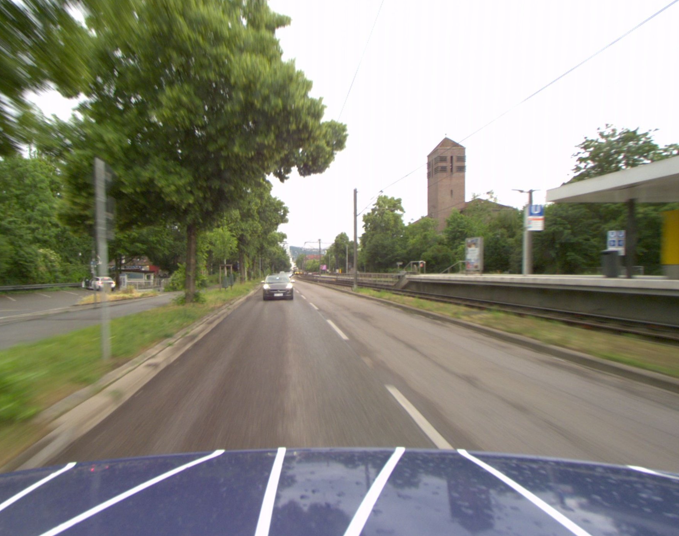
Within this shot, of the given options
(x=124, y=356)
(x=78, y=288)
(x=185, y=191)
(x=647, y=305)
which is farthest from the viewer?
(x=78, y=288)

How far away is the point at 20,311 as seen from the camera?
15.8 meters

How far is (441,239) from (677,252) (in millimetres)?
62512

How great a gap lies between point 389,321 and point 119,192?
9.10 meters

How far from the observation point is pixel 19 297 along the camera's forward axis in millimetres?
21951

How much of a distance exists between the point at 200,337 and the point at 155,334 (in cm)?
104

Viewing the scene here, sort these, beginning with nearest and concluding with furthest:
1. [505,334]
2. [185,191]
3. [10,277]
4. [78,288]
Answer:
[505,334] < [185,191] < [10,277] < [78,288]

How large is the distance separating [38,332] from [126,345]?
4.13 m

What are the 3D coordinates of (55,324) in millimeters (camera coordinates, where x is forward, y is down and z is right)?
(9201, 1705, -8500)

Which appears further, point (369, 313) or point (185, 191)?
point (369, 313)

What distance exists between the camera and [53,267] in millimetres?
30508

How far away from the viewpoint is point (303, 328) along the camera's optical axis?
32.8ft

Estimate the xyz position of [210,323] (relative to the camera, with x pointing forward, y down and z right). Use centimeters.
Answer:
(995, 167, -390)

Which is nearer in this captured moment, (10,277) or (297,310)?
(297,310)

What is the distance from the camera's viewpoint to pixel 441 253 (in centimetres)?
5865

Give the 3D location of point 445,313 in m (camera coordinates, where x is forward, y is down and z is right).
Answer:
(11.55, 1.41, 3.14)

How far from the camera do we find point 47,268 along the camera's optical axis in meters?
29.9

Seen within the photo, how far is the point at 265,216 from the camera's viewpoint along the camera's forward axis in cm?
3277

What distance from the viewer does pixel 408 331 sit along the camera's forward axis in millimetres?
9740

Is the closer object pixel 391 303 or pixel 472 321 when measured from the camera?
pixel 472 321

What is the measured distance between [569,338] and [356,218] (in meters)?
19.1

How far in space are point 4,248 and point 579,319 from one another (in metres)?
32.2

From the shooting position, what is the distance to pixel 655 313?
10.7 meters
